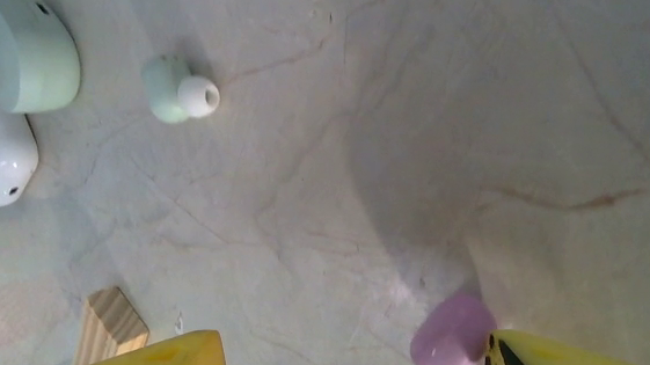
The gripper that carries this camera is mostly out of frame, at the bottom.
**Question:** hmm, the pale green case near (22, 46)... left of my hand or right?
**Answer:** Going by the photo, left.

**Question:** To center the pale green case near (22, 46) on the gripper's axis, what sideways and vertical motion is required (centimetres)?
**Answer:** The gripper should go 12.3 centimetres to the left and 4.4 centimetres up.

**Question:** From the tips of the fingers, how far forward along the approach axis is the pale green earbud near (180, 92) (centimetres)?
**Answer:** Roughly 6.6 centimetres ahead of the tips.

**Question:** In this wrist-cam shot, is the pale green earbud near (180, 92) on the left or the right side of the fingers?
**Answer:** Left, judging by the image.

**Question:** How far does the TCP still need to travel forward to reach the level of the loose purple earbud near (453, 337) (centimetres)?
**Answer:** I'd say 0.5 centimetres.

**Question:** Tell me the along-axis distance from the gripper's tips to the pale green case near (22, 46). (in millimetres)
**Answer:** 105 millimetres along the approach axis.

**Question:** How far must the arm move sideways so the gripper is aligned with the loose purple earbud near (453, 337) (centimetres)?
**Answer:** 2.1 centimetres to the right, more or less.

